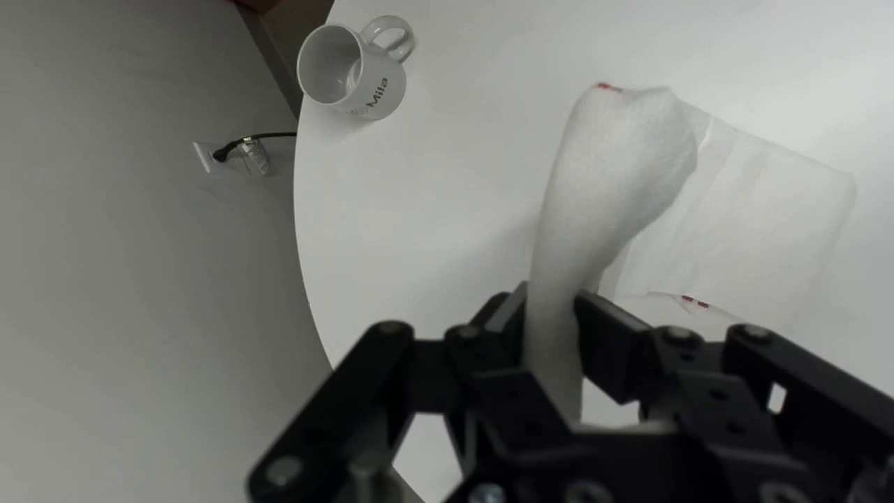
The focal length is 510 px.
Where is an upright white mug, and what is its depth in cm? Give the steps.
Location: (385, 82)
Opposite edges: (299, 52), (405, 74)
Size in pixels = sqrt((405 - 299)**2 + (74 - 52)**2) = 108 px
True size ~ 11.8 cm
Distance from the camera = focal length * true size / size in pixels = 510 * 11.8 / 108 = 55.7 cm
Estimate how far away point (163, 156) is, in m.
0.986
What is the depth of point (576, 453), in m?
0.079
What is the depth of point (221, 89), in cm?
127.7
